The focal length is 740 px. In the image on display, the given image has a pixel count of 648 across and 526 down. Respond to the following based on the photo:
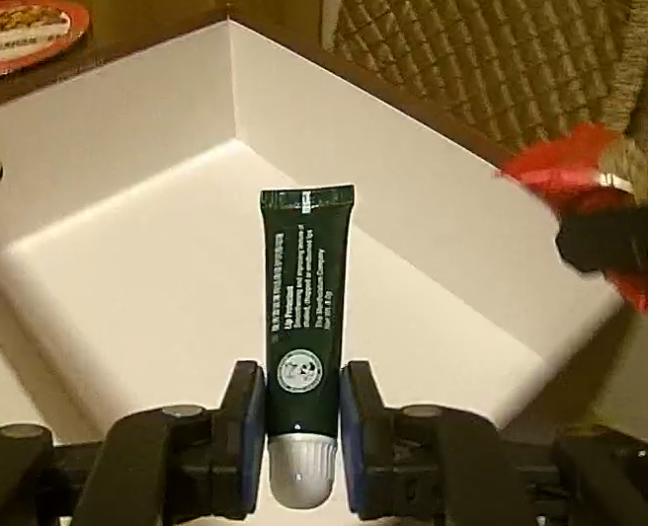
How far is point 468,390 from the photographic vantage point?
0.395 metres

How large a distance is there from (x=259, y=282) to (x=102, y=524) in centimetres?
37.8

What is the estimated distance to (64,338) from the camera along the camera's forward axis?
16.06 inches

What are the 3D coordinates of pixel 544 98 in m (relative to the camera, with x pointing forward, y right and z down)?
(0.731, 0.231, -0.169)

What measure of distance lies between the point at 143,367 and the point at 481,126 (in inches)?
20.69

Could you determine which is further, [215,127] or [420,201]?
[215,127]

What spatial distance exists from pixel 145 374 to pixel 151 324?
37mm

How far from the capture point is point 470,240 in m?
0.408

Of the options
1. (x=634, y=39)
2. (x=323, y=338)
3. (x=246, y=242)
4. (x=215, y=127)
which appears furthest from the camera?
(x=634, y=39)

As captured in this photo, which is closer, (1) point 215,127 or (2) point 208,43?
(2) point 208,43

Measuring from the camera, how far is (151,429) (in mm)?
99

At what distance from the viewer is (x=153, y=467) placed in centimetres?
8.8

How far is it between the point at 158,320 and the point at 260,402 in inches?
11.96

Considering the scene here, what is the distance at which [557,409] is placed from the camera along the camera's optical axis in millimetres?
301

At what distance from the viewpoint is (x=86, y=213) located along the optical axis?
19.11 inches

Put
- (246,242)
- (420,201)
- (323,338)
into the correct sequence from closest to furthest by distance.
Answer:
(323,338) → (420,201) → (246,242)

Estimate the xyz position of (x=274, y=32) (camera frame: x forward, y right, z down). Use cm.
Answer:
(46.8, -3.3, -15.2)

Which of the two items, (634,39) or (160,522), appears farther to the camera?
(634,39)

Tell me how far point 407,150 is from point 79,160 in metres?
0.214

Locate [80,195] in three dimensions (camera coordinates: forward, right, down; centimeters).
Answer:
(47.8, -16.4, -4.4)

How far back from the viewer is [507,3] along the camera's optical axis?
28.35 inches

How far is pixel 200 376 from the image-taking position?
0.397 metres

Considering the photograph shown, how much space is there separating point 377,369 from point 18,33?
0.357 meters
